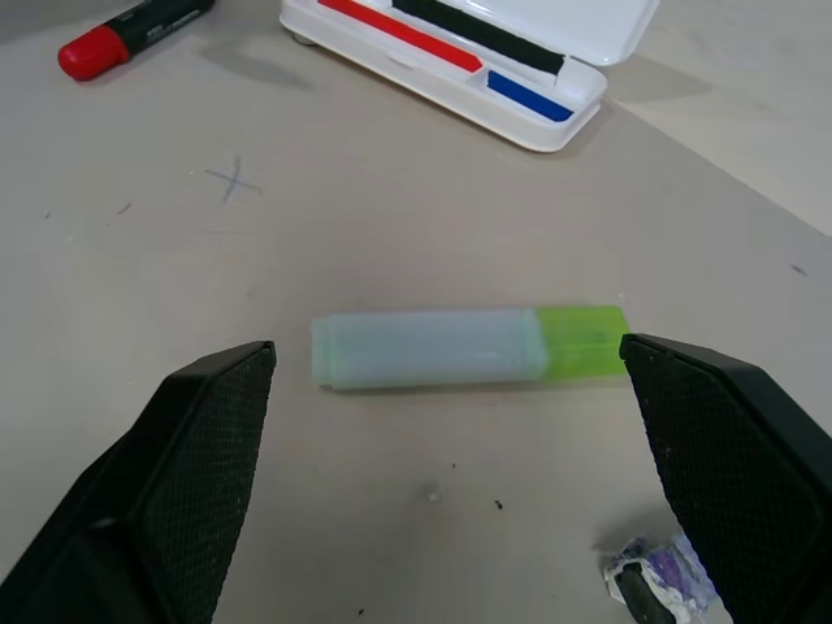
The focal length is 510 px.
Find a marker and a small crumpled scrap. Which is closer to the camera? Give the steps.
Marker: at (462, 347), depth ≈ 16.6 cm
Small crumpled scrap: at (657, 585), depth ≈ 12.5 cm
Compare the depths: 12.5 < 16.6
Answer: small crumpled scrap
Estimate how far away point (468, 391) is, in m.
0.17
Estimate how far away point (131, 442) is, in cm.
6.3
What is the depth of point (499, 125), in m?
0.25
